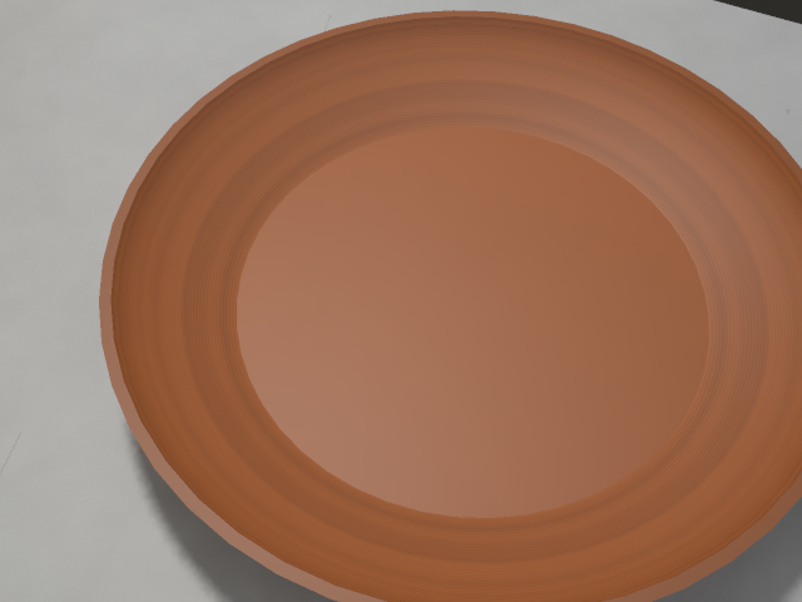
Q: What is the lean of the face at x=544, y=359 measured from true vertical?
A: 90°
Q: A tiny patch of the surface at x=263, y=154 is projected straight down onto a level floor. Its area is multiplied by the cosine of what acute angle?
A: 29°
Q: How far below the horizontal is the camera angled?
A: 55°
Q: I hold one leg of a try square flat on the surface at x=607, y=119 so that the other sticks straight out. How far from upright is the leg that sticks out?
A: 29°
